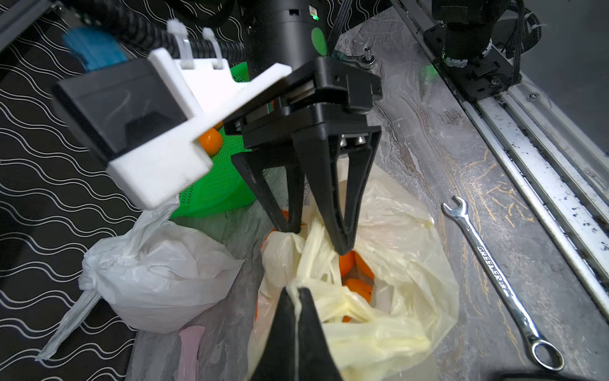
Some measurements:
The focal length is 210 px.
**Question:** What's the straight distance from the surface at column 144, row 234 over to the surface at column 56, row 232 in cm? Reply in plain English.
**Answer:** Estimated: 26.8 centimeters.

**Question:** Which lies at the greater depth: the surface at column 201, row 285 or the surface at column 56, row 232? Reply in plain English.
**Answer:** The farther one is the surface at column 56, row 232.

**Question:** Range to the surface at column 144, row 234 in cm? Reply in plain English.
**Answer:** I'd say 32.1 centimeters.

**Question:** Tell me if the surface at column 549, row 138 is beyond 60 centimeters from the camera.
**Answer:** No.

**Question:** Does the surface at column 281, row 132 lie beyond 6 centimeters of the camera?
**Answer:** Yes.

**Question:** From the camera's point of view, which is nearer: the surface at column 191, row 129 or the surface at column 65, row 58? Reply in plain English.
**Answer:** The surface at column 191, row 129, it seems.

